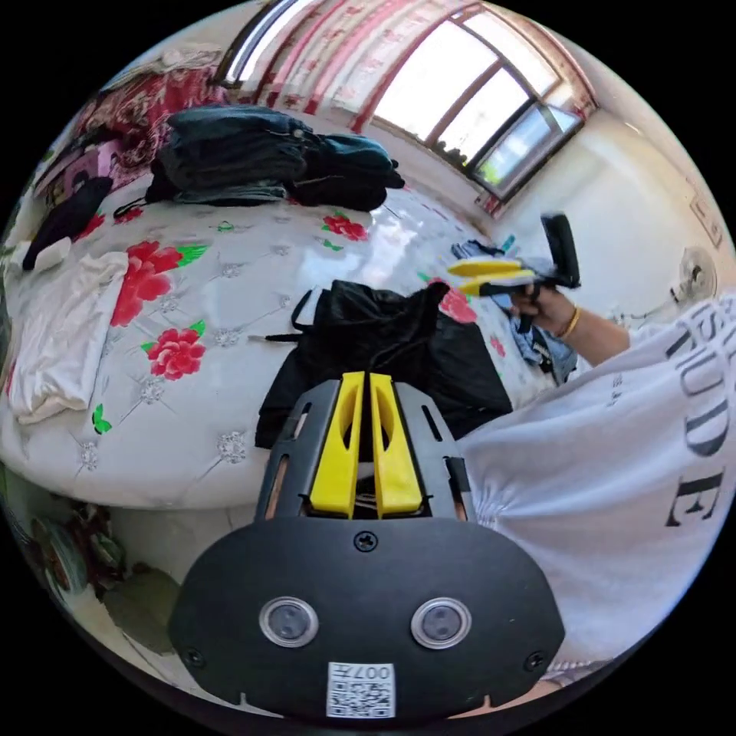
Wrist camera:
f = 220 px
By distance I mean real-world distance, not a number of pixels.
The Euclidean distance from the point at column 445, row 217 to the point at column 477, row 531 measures 166 centimetres.
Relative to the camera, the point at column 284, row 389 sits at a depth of 23 centimetres.
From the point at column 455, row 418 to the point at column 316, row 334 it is 24 centimetres.
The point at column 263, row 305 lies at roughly 27 centimetres from the camera.
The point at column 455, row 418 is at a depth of 32 centimetres.
